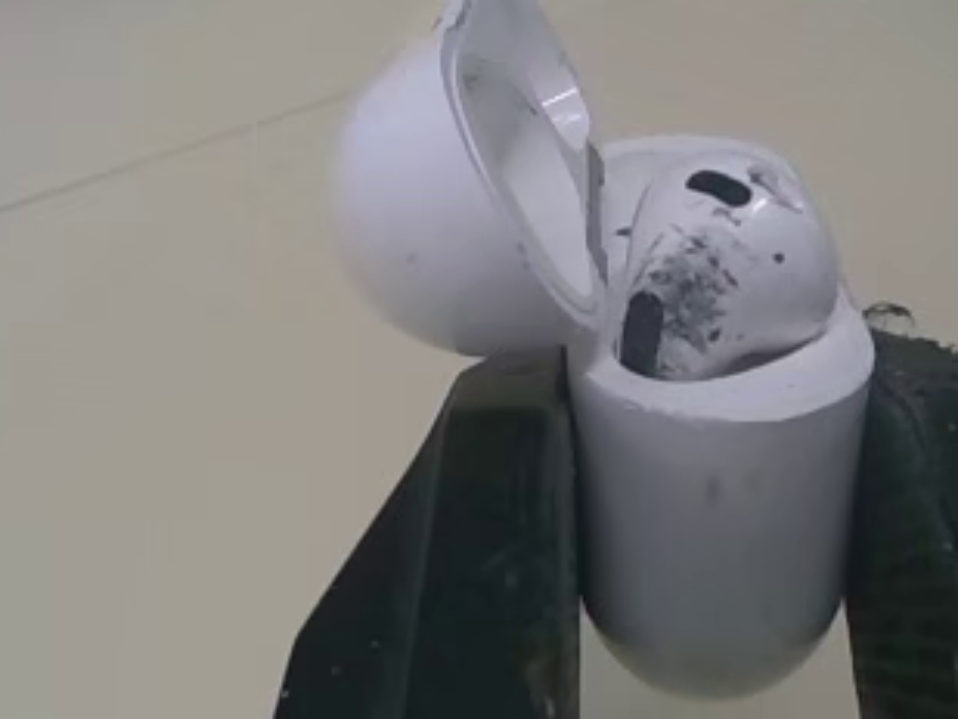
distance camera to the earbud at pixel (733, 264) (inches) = 3.0
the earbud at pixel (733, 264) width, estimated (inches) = 0.5
